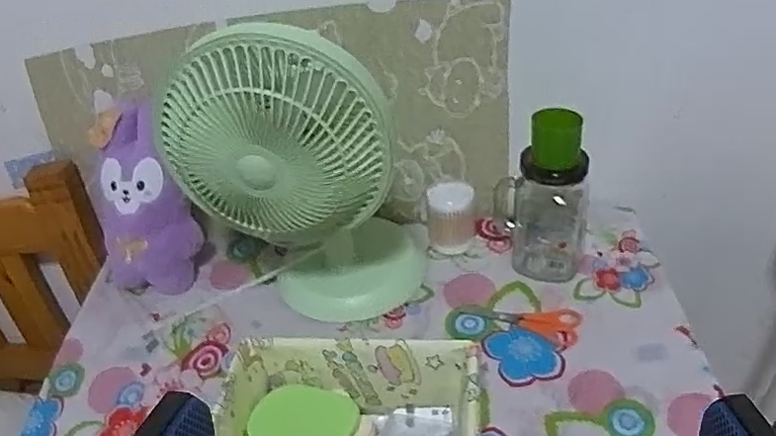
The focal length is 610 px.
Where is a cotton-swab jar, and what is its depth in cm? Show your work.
Pixel: (451, 219)
Edges: (450, 181), (450, 253)
Size in the image = 253 - 181 = 72 px
Actual size ≈ 8.6 cm
Distance = focal length · actual size / size in the image = 610 · 8.6 / 72 = 72.9 cm
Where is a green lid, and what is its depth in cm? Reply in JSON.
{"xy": [302, 422], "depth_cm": 45.9}
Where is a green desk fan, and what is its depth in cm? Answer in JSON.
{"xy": [293, 165], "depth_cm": 47.7}
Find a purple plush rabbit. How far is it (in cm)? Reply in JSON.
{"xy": [144, 205], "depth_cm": 63.2}
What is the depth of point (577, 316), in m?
0.63
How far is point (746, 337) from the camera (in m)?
1.01
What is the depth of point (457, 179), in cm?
76.6
